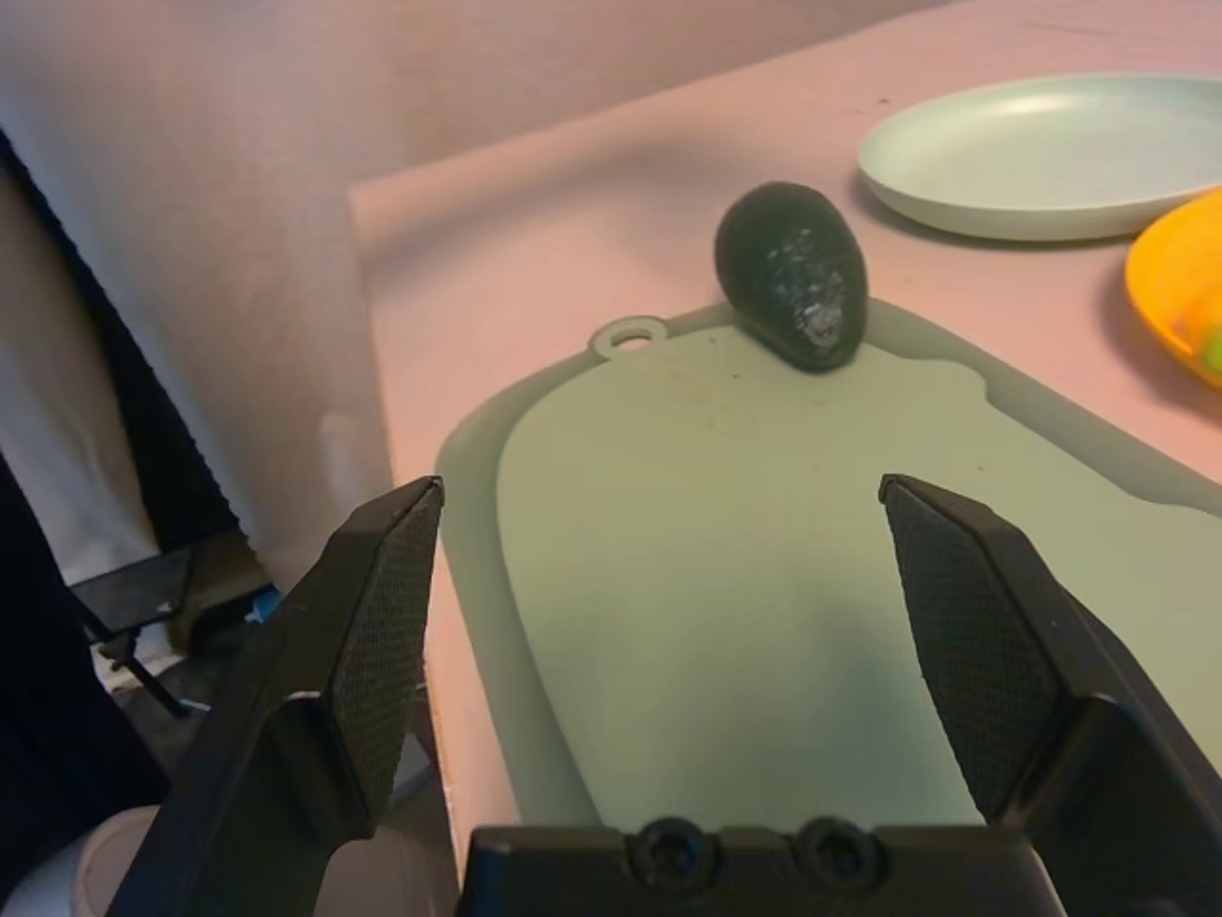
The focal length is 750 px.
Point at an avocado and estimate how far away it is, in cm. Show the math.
Position in the image: (793, 266)
Opposite edges: (735, 311), (858, 244)
Apparent size = √((858 - 735)² + (311 - 244)²) = 140 px
True size ≈ 5.7 cm
Distance from the camera = focal length × true size / apparent size = 750 × 5.7 / 140 = 30.5 cm
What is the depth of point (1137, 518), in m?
0.219
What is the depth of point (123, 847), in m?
0.387
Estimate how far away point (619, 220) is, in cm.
49.2
